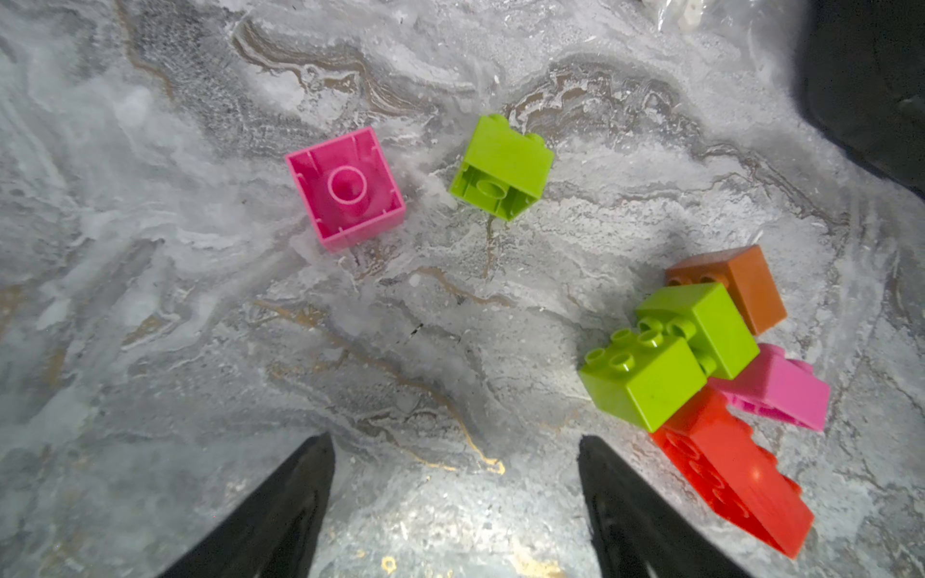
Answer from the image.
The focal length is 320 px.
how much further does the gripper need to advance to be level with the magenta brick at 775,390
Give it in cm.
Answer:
3.5cm
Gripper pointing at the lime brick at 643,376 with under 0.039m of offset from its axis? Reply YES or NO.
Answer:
NO
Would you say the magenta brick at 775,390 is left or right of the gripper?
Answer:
right
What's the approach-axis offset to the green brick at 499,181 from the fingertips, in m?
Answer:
0.063m
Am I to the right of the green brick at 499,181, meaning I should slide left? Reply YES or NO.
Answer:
NO
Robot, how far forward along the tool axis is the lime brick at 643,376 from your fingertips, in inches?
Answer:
1.1in
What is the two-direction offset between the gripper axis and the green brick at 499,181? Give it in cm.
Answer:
1.7cm to the right, 6.2cm up
